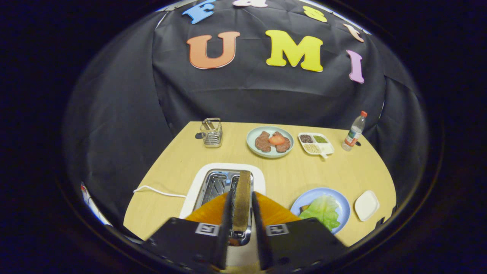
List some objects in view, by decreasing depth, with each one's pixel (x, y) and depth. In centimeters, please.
- light green plate: [253, 134]; 57.5 cm
- tomato slice: [277, 140]; 51.6 cm
- brown meat patty: [262, 143]; 51.5 cm
- brown meat patty: [282, 148]; 48.5 cm
- metal wire basket: [211, 129]; 47.7 cm
- white compartment dish: [326, 148]; 47.6 cm
- green lettuce leaf: [323, 207]; 23.4 cm

